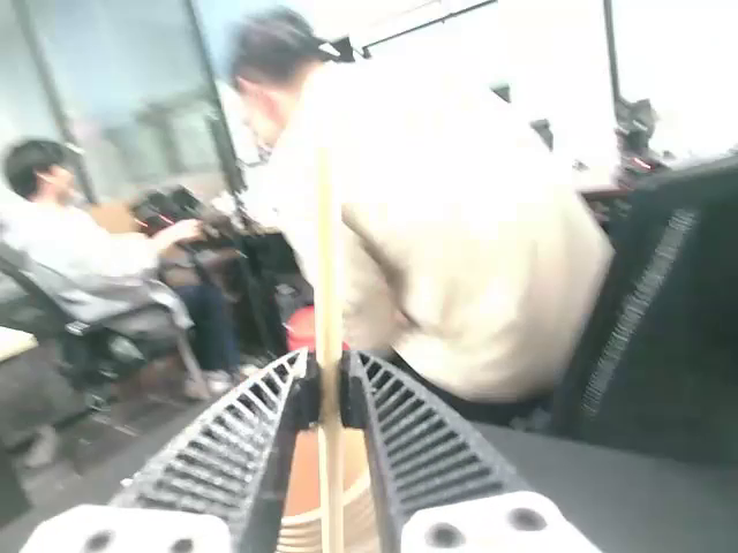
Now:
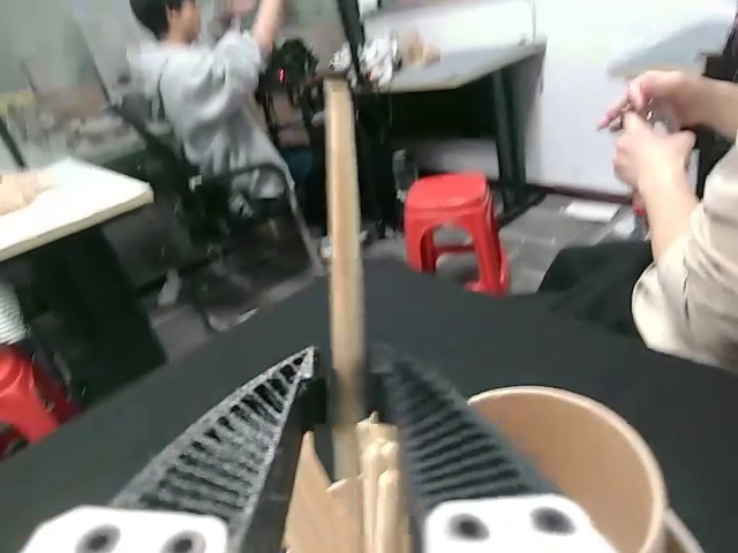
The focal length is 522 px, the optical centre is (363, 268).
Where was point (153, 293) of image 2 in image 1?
[25, 453]
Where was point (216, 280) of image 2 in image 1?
[98, 431]
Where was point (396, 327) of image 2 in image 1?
hidden
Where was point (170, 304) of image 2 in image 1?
[43, 464]
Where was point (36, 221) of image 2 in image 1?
out of view
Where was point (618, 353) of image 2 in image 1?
hidden
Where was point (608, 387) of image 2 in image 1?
hidden
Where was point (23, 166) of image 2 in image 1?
out of view
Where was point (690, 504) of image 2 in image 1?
hidden
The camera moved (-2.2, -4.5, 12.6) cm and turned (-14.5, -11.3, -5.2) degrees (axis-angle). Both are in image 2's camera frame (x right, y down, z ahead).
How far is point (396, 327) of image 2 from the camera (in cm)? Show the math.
Same point in image 1: hidden, so can't triangulate
Depth ≈ 54.0 cm
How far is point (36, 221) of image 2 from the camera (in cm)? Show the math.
Same point in image 1: out of view, so can't triangulate
Depth ≈ 128.0 cm
